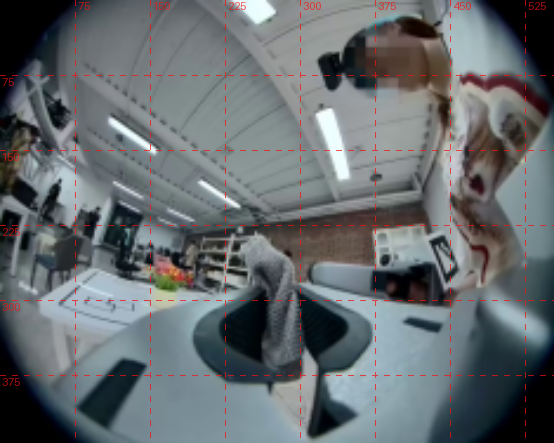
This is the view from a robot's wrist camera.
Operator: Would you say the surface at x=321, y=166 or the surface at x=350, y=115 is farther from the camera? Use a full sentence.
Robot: Between the surface at x=321, y=166 and the surface at x=350, y=115, the greater distance from the camera belongs to the surface at x=321, y=166.
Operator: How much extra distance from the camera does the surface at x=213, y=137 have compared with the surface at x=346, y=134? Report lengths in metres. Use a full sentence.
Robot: The depth gap between the surface at x=346, y=134 and the farther surface at x=213, y=137 is 0.28 m.
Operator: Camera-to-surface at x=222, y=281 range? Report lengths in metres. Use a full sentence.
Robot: The surface at x=222, y=281 is at a depth of 3.43 m.
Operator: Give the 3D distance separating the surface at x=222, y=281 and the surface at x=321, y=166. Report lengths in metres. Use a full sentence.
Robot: The Euclidean distance from the surface at x=222, y=281 to the surface at x=321, y=166 measures 3.86 m.
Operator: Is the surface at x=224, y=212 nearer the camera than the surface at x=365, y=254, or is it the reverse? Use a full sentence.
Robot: Depth-wise, of the surface at x=224, y=212 and the surface at x=365, y=254, the nearer is the surface at x=365, y=254.
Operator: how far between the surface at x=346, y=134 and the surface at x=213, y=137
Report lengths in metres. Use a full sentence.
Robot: The 3D distance between the surface at x=346, y=134 and the surface at x=213, y=137 comes to 2.20 m.
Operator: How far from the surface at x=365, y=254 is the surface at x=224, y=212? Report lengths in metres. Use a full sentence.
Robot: As the crow flies, the surface at x=224, y=212 to the surface at x=365, y=254 is 4.51 m.
